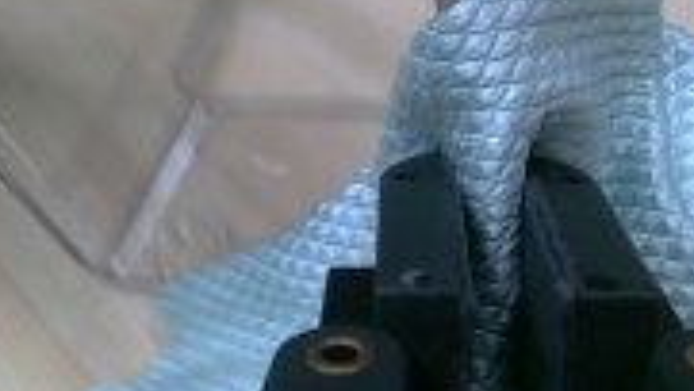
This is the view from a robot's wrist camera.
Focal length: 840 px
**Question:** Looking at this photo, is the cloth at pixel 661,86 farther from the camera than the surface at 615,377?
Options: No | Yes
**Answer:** Yes

